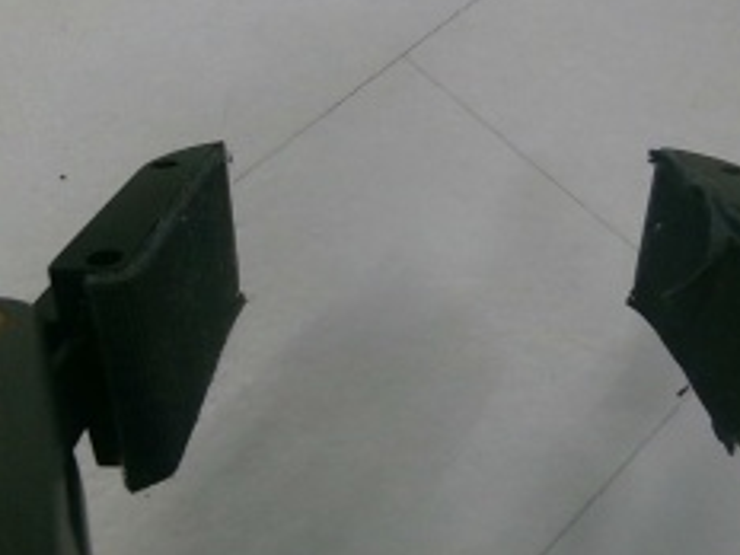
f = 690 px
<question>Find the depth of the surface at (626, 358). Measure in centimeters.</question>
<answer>12.6</answer>
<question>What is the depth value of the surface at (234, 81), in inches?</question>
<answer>6.2</answer>
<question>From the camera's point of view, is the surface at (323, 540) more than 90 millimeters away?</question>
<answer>yes</answer>
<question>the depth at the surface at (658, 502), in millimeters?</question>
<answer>117</answer>
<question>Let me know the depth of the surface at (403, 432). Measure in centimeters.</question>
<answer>12.4</answer>
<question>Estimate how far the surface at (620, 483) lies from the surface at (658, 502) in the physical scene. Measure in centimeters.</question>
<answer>0.7</answer>
